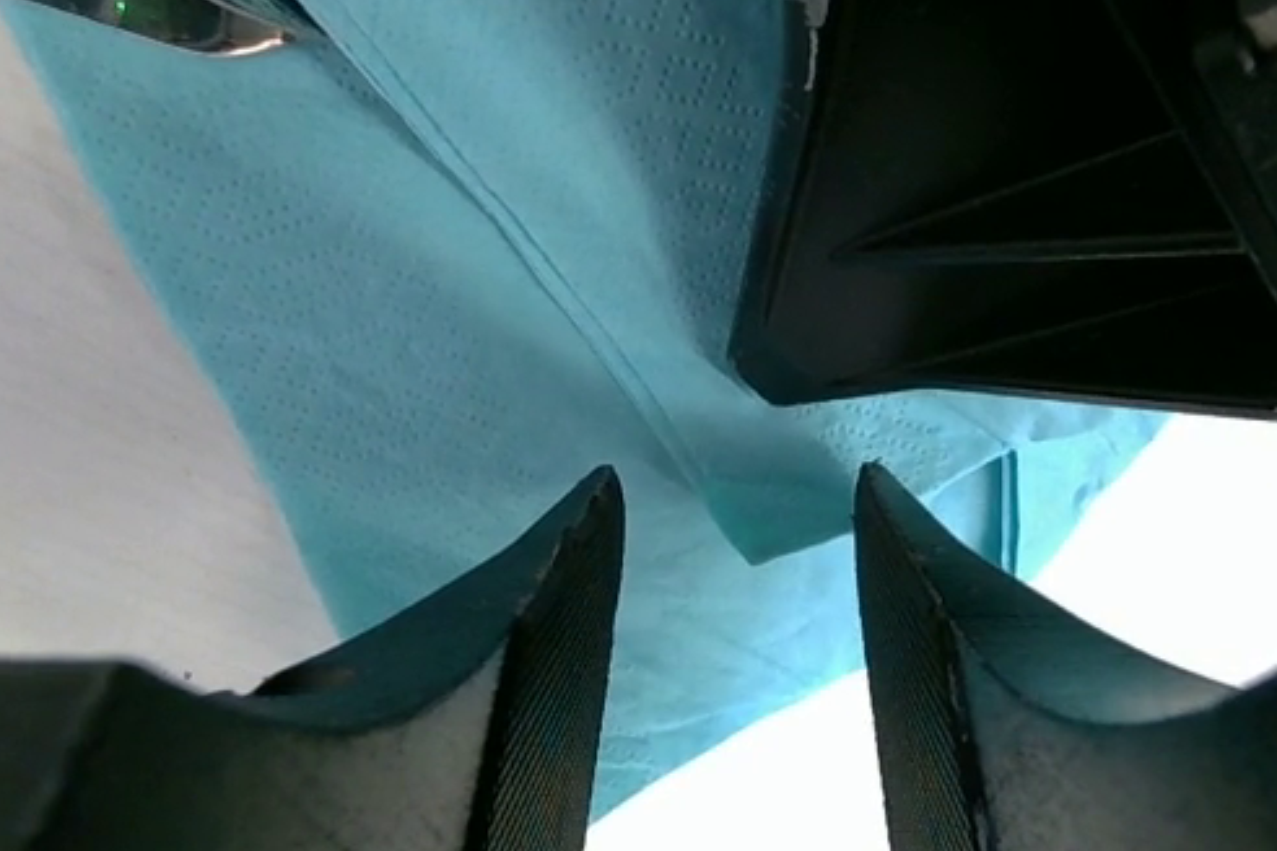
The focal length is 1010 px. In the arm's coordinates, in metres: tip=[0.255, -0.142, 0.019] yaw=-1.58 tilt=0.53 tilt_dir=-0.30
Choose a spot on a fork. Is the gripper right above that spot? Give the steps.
Fork: at (146, 6)
Where the gripper would land: (726, 490)
Error right in the picture ≈ -0.069 m
Error up in the picture ≈ 0.068 m
Picture right, in the arm's axes = (cos(yaw), sin(yaw)) = (cos(-1.58), sin(-1.58)) = (-0.009, -1.000)
Picture up, in the arm's axes = (-sin(yaw), cos(yaw)) = (1.000, -0.009)
Move = error right × picture right + error up × picture up = -0.069 × (-0.009, -1.000) + 0.068 × (1.000, -0.009) = (0.069, 0.068) m
Target = tip + move = (0.255, -0.142) + (0.069, 0.068) = (0.324, -0.074) m
Length of the move = √(0.069² + 0.068²) = 0.097 m
Lined up (within 0.02 m)? 0.097 ≥ 0.02, so no
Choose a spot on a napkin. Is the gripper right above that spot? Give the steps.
Napkin: at (439, 234)
Where the gripper would land: (726, 490)
Error right in the picture ≈ -0.037 m
Error up in the picture ≈ 0.040 m
Picture right, in the arm's axes = (cos(yaw), sin(yaw)) = (cos(-1.58), sin(-1.58)) = (-0.009, -1.000)
Picture up, in the arm's axes = (-sin(yaw), cos(yaw)) = (1.000, -0.009)
Move = error right × picture right + error up × picture up = -0.037 × (-0.009, -1.000) + 0.040 × (1.000, -0.009) = (0.040, 0.037) m
Target = tip + move = (0.255, -0.142) + (0.040, 0.037) = (0.295, -0.105) m
Length of the move = √(0.040² + 0.037²) = 0.054 m
Lined up (within 0.02 m)? 0.054 ≥ 0.02, so no
